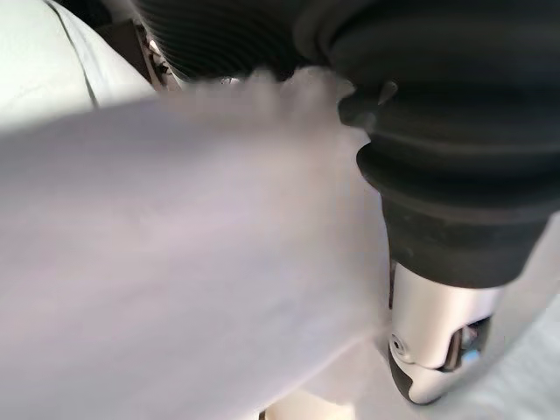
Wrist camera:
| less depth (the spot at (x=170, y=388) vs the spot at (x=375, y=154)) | The spot at (x=375, y=154). |
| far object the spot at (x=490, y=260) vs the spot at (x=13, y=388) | The spot at (x=13, y=388). |
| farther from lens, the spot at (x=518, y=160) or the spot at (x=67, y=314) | The spot at (x=67, y=314). |
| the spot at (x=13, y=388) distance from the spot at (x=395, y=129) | 0.166 m. |
